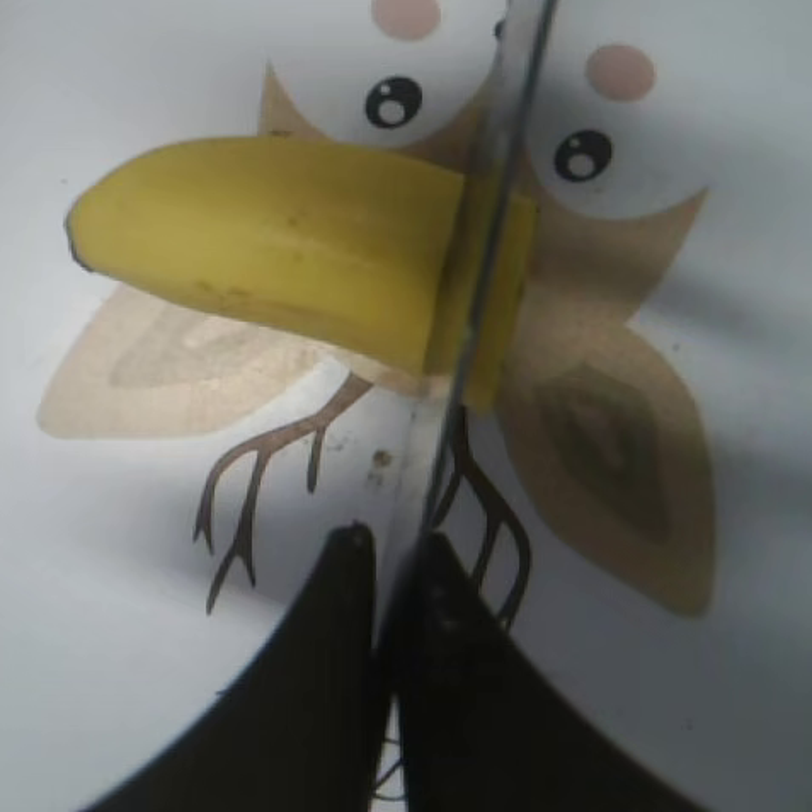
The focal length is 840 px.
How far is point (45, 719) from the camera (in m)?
0.172
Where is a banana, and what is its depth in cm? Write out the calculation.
Position in the image: (268, 251)
Endpoints: (252, 320), (306, 141)
Apparent size = √((306 − 252)² + (320 − 141)²) = 187 px
True size ≈ 3.1 cm
Distance = focal length × true size / apparent size = 840 × 3.1 / 187 = 13.9 cm
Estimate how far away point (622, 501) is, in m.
0.167
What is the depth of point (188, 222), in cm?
13.8
